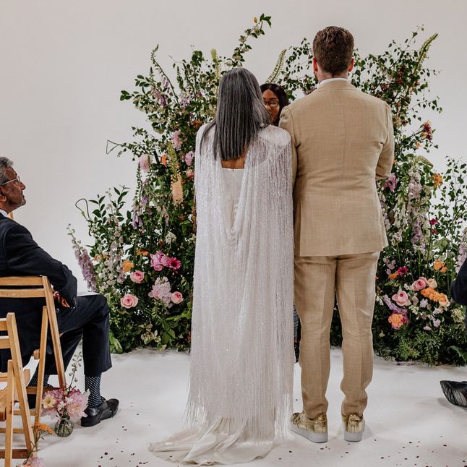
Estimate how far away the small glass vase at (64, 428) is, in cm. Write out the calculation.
Endpoints: (63, 417), (63, 437)
True size ~ 10.0 cm
Size in the image = 437 - 417 = 20 px
Focal length ~ 630 px
Depth = focal length * true size / size in the image = 630 * 10.0 / 20 = 315.0 cm
